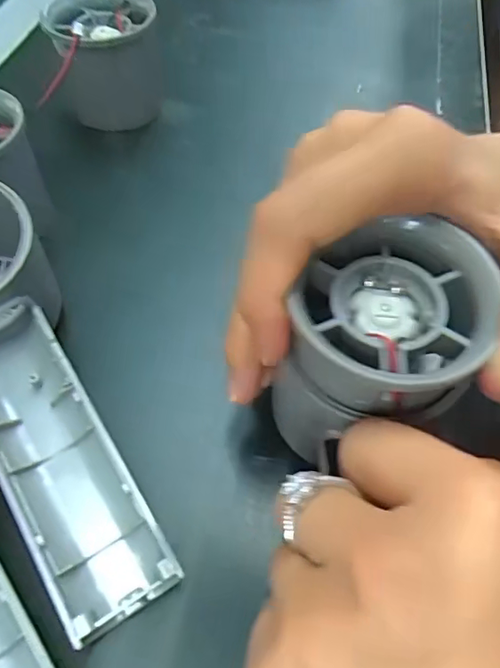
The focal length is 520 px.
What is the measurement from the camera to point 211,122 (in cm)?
31.3

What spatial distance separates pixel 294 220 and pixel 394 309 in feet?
0.12

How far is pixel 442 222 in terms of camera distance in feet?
0.47

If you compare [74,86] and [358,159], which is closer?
[358,159]

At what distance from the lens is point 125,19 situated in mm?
275

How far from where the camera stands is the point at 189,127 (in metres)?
0.31

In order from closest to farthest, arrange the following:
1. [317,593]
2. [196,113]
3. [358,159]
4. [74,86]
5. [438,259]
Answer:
[317,593] → [358,159] → [438,259] → [74,86] → [196,113]

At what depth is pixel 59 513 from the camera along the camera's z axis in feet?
0.55

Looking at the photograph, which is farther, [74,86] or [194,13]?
[194,13]

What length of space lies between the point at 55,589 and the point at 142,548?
0.088 feet

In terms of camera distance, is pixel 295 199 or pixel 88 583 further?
pixel 88 583

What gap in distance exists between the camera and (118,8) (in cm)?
27.7

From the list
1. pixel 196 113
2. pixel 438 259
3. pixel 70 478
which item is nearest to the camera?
pixel 438 259

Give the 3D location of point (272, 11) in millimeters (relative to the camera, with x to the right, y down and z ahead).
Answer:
(17, -233, 377)

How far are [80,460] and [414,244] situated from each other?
0.413ft

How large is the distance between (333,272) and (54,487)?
11.2cm

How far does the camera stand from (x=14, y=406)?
0.590 ft

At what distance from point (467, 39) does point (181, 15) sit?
0.636ft

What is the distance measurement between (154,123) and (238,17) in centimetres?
13.3

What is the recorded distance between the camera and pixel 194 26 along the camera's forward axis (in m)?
0.35

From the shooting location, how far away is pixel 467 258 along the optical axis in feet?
0.47

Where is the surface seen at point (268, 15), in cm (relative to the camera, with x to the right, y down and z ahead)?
(1.3, -22.7, 37.3)

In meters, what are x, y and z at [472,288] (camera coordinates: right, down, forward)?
(0.061, -0.012, 0.141)
